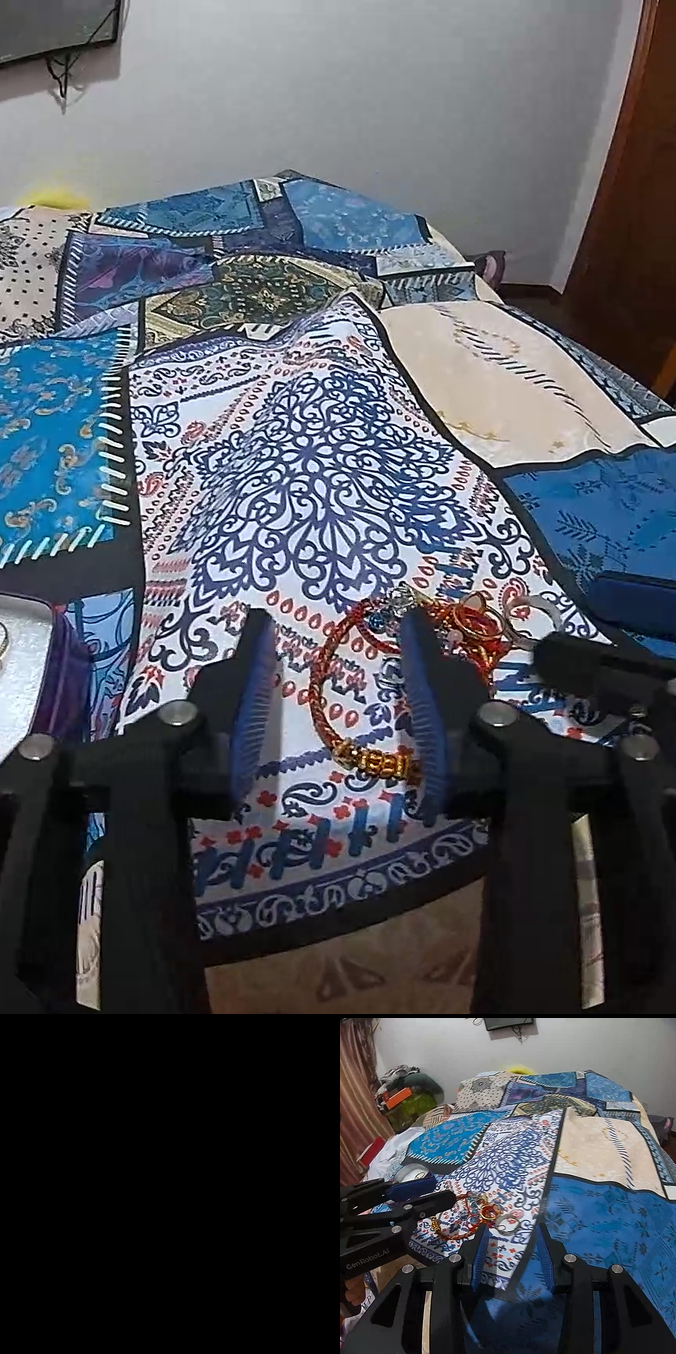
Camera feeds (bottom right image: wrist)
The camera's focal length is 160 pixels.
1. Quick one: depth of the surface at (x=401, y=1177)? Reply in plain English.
The depth is 270 mm.
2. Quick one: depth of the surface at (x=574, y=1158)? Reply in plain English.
The depth is 195 mm.
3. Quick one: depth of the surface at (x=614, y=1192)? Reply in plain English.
The depth is 142 mm.
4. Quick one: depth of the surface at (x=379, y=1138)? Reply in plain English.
The depth is 940 mm.
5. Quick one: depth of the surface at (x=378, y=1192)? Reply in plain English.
The depth is 125 mm.
